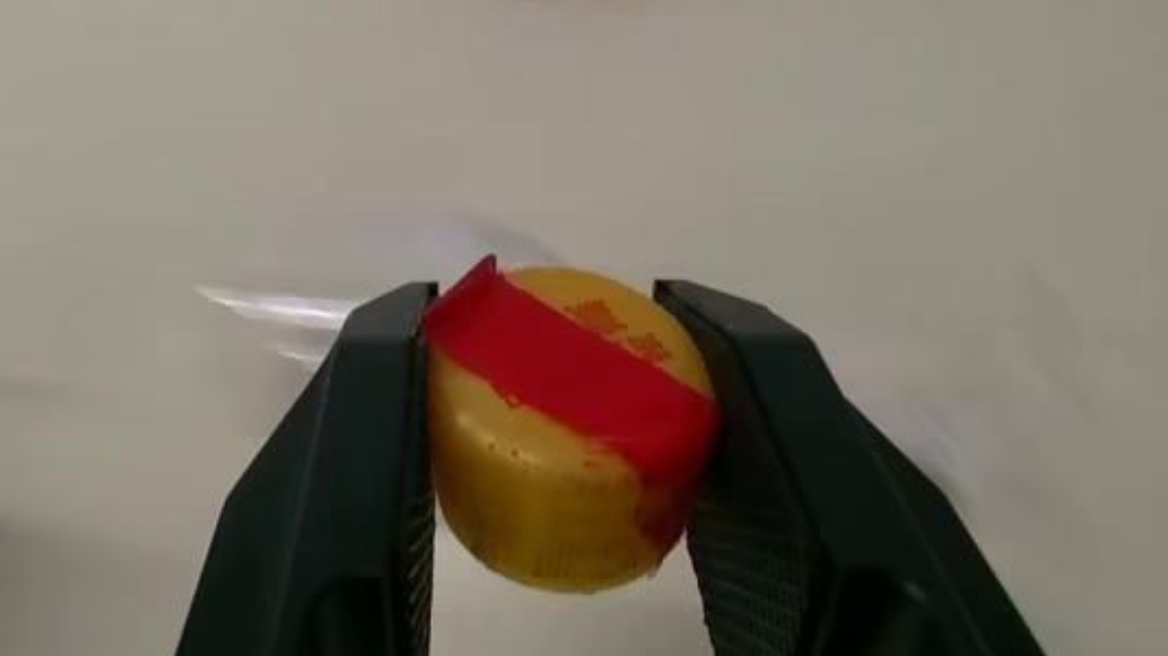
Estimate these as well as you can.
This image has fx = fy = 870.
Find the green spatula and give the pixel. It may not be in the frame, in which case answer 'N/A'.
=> N/A
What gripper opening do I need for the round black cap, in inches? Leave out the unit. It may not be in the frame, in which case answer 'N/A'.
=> N/A
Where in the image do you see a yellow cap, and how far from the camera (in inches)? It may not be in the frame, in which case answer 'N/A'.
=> [561, 436], 2.8 in
